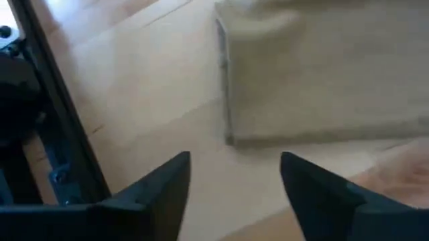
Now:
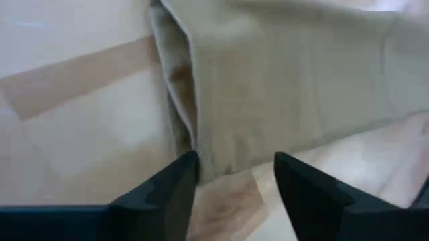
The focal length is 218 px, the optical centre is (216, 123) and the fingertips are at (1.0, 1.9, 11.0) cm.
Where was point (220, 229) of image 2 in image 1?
[420, 190]
